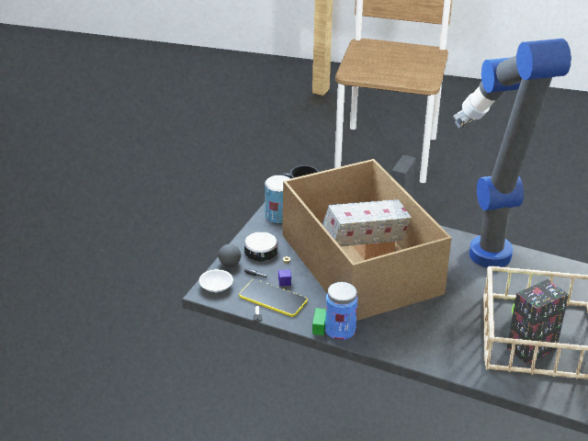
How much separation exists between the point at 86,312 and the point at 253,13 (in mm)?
2237

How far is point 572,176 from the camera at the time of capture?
4625 mm

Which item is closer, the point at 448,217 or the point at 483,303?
the point at 483,303

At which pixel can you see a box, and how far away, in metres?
(537, 318), 2.268 metres

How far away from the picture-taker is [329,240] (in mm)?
2442

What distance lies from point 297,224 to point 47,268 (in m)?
1.724

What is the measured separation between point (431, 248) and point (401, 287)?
116mm

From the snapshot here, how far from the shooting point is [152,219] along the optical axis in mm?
4314

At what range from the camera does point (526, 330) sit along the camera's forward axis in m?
2.300

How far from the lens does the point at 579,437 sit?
3.353 meters

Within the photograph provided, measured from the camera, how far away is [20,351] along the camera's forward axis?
3648 millimetres

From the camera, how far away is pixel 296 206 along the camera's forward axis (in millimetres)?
2587

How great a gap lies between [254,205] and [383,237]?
1.884 m

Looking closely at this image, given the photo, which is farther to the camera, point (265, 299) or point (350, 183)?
point (350, 183)

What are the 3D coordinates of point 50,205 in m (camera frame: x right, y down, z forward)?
(-1.019, -0.064, 4.385)

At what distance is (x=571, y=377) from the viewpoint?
2.301 m

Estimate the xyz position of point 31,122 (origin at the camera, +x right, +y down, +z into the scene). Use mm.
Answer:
(-1241, -463, 4947)

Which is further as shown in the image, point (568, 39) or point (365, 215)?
point (568, 39)

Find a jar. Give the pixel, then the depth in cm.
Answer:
(341, 310), 234.1 cm
